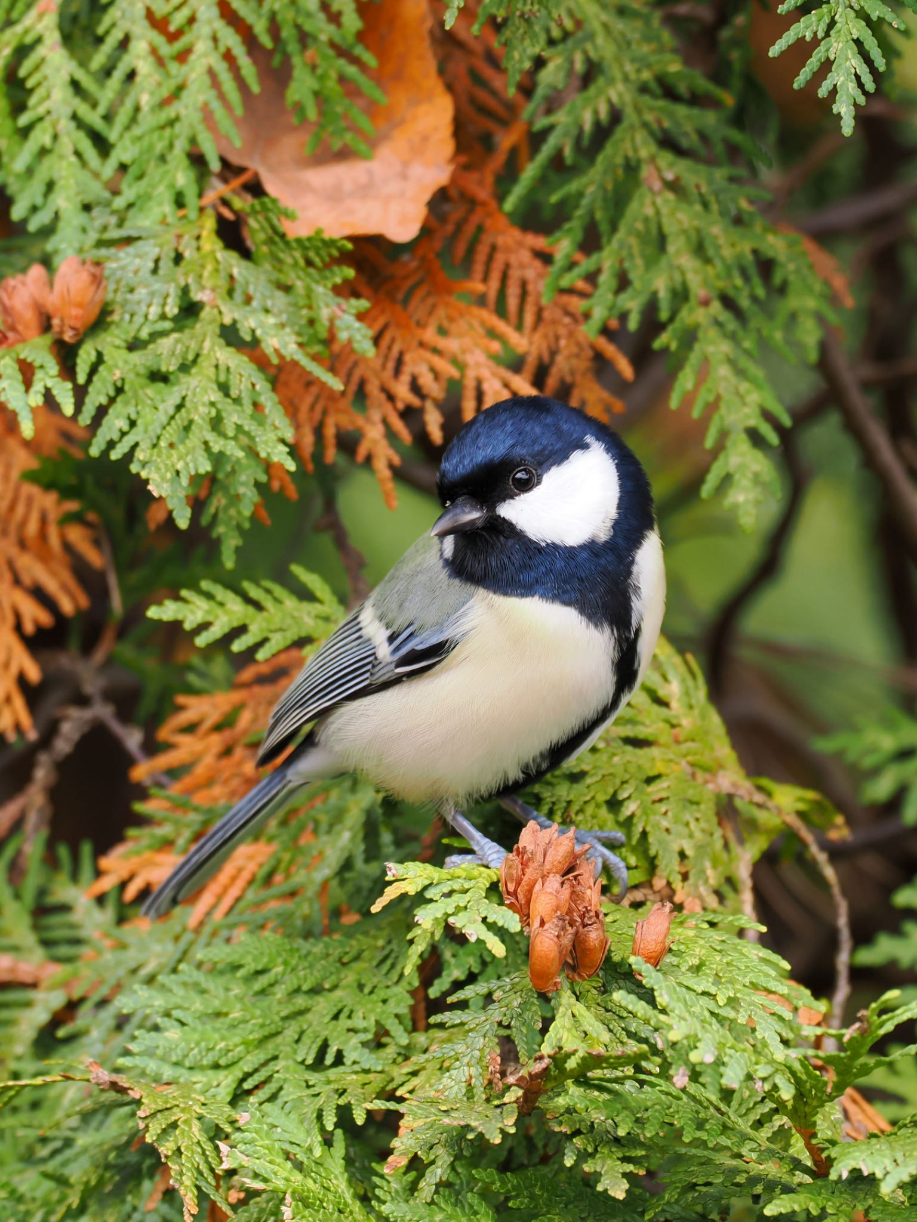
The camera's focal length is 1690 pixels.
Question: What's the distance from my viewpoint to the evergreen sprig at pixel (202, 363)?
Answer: 321 millimetres.

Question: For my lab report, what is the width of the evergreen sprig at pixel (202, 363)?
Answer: 49 millimetres.

